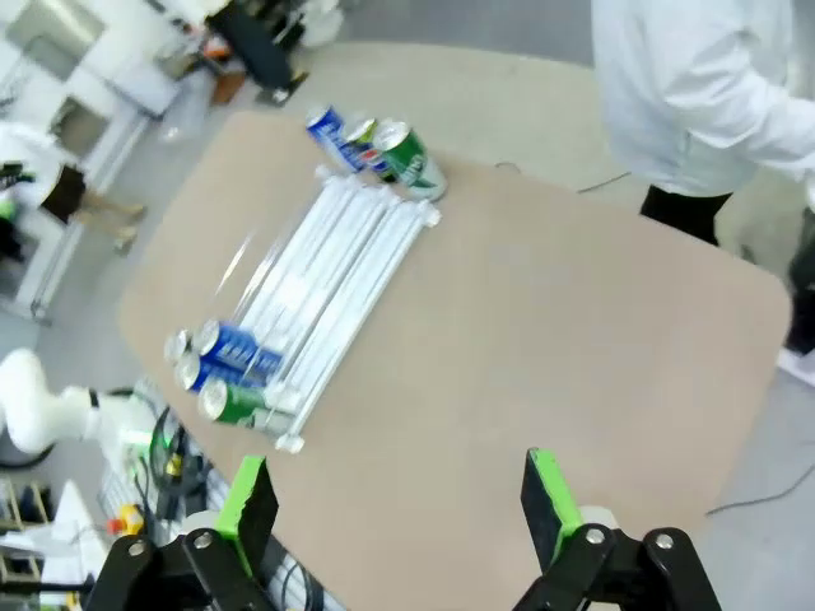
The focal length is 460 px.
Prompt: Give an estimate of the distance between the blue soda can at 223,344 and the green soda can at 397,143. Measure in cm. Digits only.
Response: 33.4

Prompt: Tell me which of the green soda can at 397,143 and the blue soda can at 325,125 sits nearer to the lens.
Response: green soda can

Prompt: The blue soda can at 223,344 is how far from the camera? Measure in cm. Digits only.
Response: 56.4

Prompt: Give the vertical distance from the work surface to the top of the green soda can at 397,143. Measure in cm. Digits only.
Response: 13.2

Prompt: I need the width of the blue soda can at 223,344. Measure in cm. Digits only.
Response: 5.3

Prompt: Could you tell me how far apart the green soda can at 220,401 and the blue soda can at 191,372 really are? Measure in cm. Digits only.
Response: 7.8

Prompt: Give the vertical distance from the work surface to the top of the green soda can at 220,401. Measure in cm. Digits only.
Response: 14.4

